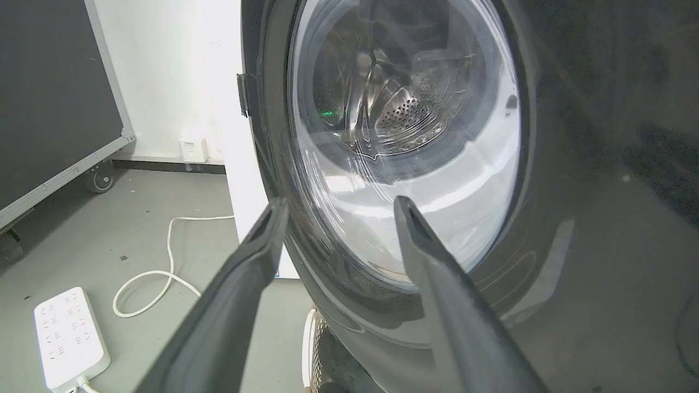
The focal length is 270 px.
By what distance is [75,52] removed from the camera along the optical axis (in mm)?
754

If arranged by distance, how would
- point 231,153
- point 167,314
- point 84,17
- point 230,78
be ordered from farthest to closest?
point 84,17, point 167,314, point 231,153, point 230,78

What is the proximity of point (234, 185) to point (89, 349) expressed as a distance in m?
0.419

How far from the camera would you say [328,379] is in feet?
1.511

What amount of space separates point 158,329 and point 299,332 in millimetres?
298

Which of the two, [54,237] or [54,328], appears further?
[54,237]

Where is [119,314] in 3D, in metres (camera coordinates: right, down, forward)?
(-0.507, 0.279, 0.575)

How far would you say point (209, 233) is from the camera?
811 millimetres

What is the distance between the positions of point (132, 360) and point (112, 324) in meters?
0.114

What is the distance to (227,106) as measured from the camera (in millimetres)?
426

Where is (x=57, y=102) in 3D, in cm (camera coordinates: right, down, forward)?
(-82.6, -25.0, 71.7)

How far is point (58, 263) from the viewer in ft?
2.240

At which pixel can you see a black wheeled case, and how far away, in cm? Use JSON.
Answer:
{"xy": [54, 109], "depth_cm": 71.3}

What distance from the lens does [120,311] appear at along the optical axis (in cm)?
58.2

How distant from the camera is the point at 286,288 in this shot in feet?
2.157

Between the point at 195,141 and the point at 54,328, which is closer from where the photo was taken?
the point at 54,328

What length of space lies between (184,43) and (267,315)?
2.887 ft

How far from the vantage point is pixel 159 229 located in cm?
81.7
